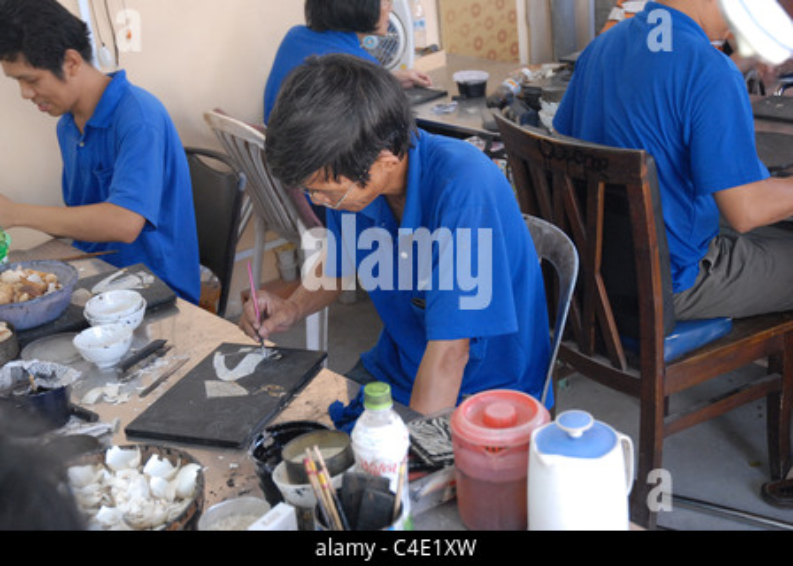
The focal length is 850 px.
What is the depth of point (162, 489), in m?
1.166
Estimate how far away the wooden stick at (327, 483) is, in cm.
100.5
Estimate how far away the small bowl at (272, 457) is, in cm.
125.9
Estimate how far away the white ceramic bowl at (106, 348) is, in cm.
171.8
